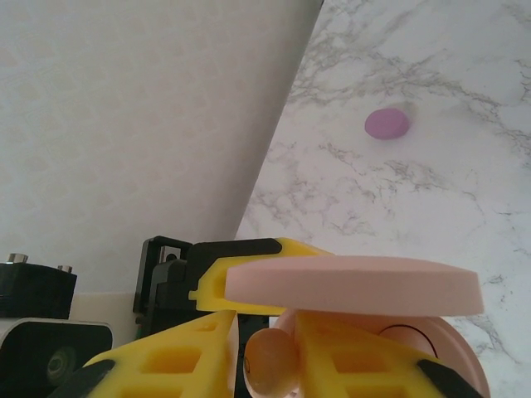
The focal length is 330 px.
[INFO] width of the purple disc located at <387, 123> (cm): 6
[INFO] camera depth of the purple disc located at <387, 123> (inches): 18
